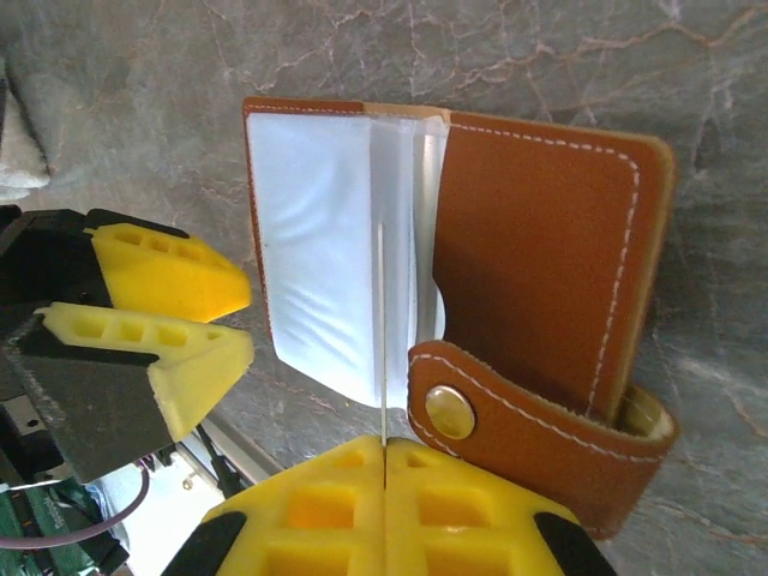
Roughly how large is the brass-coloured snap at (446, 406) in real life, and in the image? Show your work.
Actual size ≈ 1.0 cm
Endpoints: (437, 386), (463, 439)
Size in the image = √((463 − 437)² + (439 − 386)²) = 59 px
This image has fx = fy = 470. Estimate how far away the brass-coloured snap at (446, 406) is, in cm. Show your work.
Distance from the camera = focal length × actual size / size in the image = 470 × 1.0 / 59 = 8.0 cm
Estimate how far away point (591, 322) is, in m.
0.083
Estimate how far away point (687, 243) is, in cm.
9.6
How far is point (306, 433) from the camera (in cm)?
23.4
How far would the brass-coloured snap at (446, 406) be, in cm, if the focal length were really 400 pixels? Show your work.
Distance from the camera = focal length × actual size / size in the image = 400 × 1.0 / 59 = 6.8 cm
